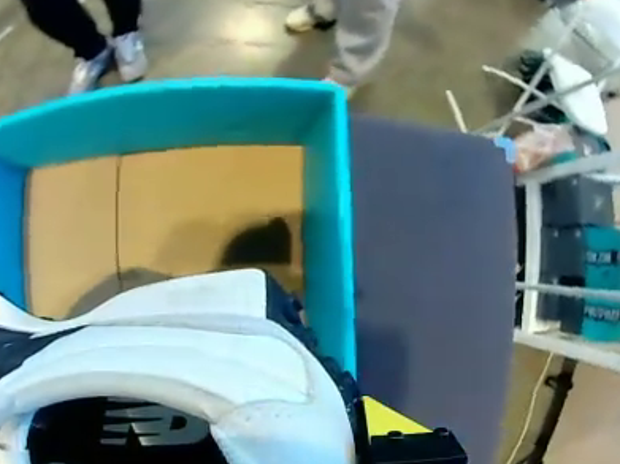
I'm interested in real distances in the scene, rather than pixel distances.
- the spot at pixel (97,233)–the spot at pixel (420,62) distance: 1480 millimetres
- the spot at pixel (531,124)–the spot at pixel (322,260) distance: 1507 millimetres
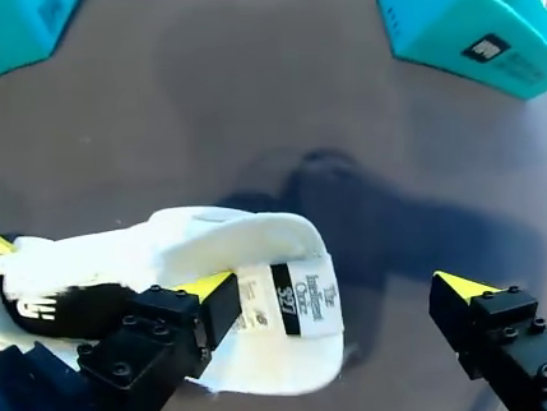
- the spot at pixel (167,161)–the spot at pixel (140,266) distance: 86 millimetres
- the spot at pixel (408,68)–the spot at pixel (519,144) distance: 258 millimetres
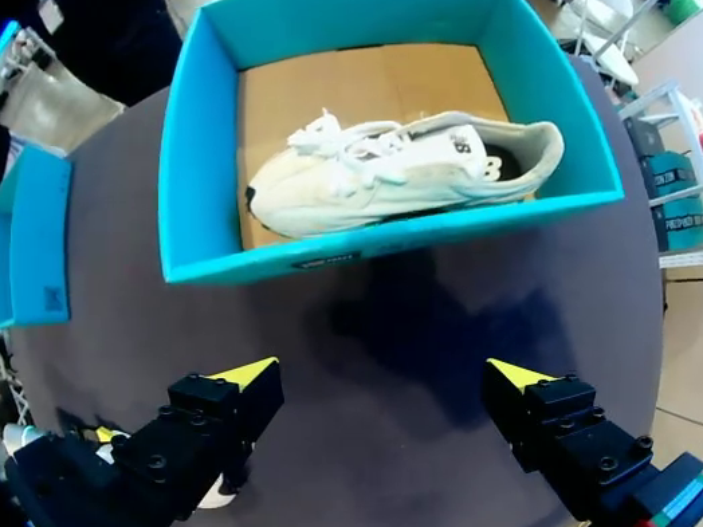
- the spot at pixel (442,117)–the spot at pixel (459,284) distance: 178 millimetres
- the spot at pixel (218,322)–the spot at pixel (285,217) distance: 158 millimetres
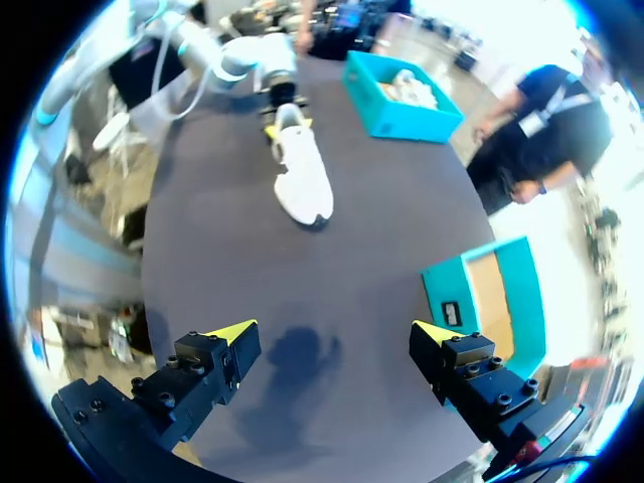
- the spot at pixel (347,175)–the spot at pixel (353,74) distance: 419 millimetres
- the spot at pixel (506,217)–the spot at pixel (304,104) distance: 2264 millimetres
